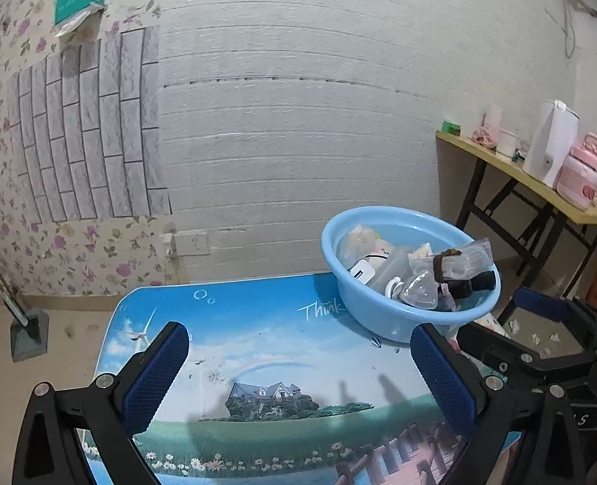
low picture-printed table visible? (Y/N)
Y
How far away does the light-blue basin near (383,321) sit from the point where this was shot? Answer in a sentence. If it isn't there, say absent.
Measured from the camera, the light-blue basin near (383,321) is 27.0 centimetres away.
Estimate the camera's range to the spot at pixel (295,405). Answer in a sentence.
Looking through the camera, the spot at pixel (295,405) is about 23.6 centimetres away.
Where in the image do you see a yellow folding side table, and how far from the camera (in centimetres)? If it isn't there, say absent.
(512,170), 49.7 centimetres
